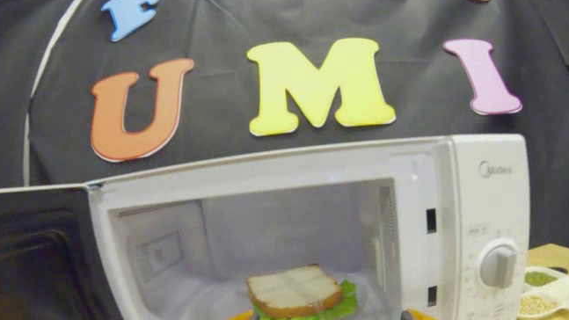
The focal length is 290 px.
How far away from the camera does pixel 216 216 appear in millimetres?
502

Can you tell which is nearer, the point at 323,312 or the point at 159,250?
the point at 323,312

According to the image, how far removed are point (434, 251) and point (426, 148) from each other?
4.02 inches

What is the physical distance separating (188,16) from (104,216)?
73.1 cm

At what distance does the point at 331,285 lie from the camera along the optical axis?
286 millimetres

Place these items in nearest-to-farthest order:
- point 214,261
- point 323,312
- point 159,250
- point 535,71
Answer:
1. point 323,312
2. point 159,250
3. point 214,261
4. point 535,71

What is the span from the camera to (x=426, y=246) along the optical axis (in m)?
0.204

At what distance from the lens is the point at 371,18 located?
2.270 ft

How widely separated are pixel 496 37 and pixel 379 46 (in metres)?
0.423

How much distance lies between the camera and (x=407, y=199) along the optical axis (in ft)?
0.691

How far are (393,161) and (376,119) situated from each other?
17.76 inches

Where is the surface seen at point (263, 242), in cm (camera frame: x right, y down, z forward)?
(-4.3, 17.6, 51.2)

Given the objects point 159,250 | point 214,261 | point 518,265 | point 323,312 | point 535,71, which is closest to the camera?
point 518,265

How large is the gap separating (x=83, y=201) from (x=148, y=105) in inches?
18.56

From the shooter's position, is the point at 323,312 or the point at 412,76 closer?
the point at 323,312

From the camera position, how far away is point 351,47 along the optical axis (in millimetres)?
680

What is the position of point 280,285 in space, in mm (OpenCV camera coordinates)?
(-9, 173, 313)

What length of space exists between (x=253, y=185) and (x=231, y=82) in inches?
20.95

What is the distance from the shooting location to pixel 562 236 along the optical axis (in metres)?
0.492

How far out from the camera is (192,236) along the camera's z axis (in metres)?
0.463

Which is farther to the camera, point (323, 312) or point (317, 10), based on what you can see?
point (317, 10)

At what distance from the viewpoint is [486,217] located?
0.559 feet

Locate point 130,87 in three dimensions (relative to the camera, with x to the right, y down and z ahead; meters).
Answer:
(-0.403, -0.230, 0.630)
